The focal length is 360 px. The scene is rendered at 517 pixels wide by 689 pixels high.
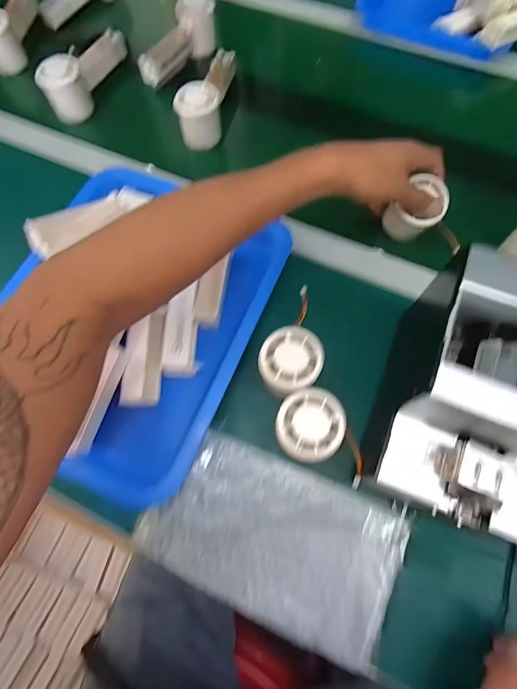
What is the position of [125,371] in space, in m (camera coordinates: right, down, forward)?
(-0.131, 0.027, 0.358)

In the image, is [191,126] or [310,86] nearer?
[191,126]

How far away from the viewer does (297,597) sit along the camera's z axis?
1.002 feet

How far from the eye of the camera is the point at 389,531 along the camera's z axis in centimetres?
32.8

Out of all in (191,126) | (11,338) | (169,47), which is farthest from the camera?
(169,47)

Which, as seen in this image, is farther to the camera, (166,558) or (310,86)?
(310,86)

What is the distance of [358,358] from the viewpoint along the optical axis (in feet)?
1.418

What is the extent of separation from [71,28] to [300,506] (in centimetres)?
87.4

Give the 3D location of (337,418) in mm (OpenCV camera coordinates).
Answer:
(68, 63, 310)

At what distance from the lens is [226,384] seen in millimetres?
348

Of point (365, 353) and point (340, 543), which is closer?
point (340, 543)

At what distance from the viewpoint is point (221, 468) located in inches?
13.66

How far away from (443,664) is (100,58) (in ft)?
2.790

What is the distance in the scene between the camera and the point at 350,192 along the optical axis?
0.348m

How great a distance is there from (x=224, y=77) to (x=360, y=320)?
410 millimetres

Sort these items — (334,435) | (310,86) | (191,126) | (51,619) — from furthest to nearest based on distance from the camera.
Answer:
1. (310,86)
2. (51,619)
3. (191,126)
4. (334,435)

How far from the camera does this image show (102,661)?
1.497 feet

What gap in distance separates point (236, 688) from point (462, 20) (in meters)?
1.017

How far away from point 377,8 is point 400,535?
35.52 inches

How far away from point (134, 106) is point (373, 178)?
483 millimetres

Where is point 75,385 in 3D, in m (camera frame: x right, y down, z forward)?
(-0.104, 0.024, 0.207)

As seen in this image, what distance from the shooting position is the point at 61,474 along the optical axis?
1.048 feet

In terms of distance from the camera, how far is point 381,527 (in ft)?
1.082
